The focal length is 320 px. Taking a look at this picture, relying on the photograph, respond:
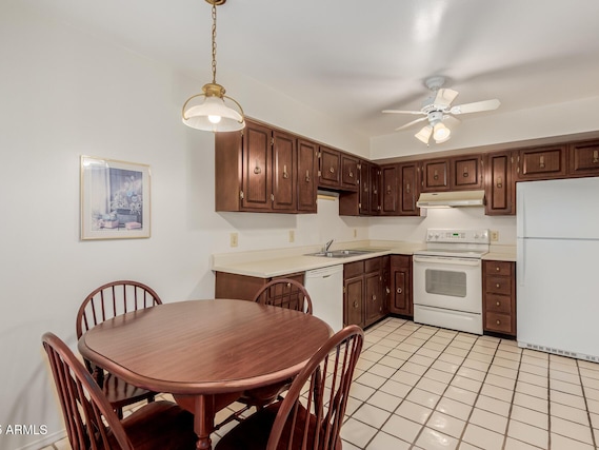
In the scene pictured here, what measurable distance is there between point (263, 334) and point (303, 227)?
2319 mm

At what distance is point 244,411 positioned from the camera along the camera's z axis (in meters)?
2.09

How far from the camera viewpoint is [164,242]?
2.43 meters

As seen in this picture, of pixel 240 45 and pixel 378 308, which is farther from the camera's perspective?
pixel 378 308

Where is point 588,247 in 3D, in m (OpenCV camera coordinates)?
(2.61, 0.20, 2.81)

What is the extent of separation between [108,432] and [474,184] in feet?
13.1

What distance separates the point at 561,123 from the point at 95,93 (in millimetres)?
4058

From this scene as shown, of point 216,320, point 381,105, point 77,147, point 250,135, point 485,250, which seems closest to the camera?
point 216,320

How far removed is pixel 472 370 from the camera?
105 inches

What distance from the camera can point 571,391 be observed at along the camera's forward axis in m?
2.33

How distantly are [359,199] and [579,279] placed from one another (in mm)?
2348

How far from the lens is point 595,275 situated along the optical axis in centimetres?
278

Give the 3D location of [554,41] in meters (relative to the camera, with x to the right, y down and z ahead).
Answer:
(1.70, -1.22, 2.09)

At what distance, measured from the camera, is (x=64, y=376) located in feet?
3.34

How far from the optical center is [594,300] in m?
2.79

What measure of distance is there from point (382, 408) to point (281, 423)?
5.10ft

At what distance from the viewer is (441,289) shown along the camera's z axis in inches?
146

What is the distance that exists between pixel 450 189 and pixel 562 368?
213cm

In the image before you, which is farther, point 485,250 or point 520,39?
point 485,250

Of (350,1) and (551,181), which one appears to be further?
(551,181)

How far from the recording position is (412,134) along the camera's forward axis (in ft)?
13.4

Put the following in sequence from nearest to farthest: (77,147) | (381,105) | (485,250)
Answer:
(77,147), (381,105), (485,250)

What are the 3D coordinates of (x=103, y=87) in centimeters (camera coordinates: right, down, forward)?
(-126, -88, 212)
